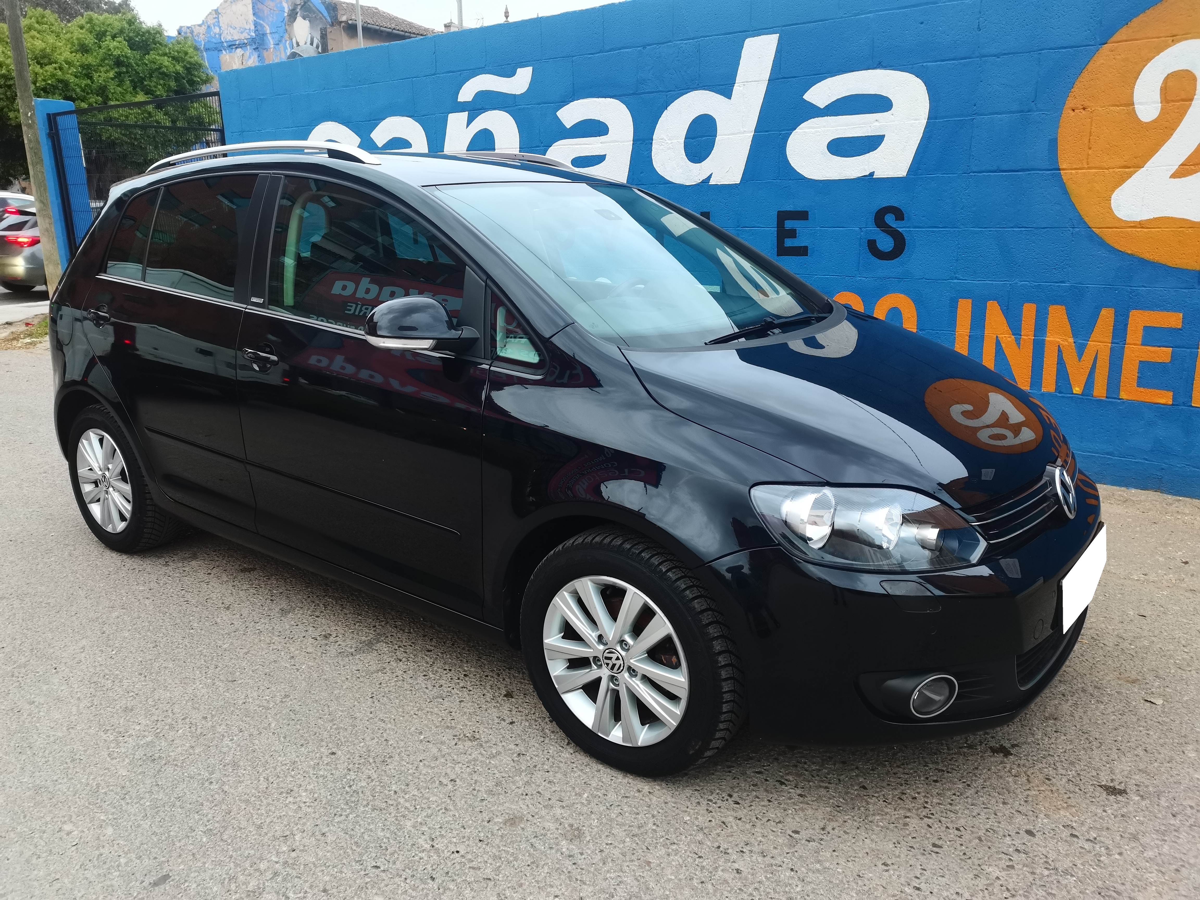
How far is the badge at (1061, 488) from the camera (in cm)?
233.8
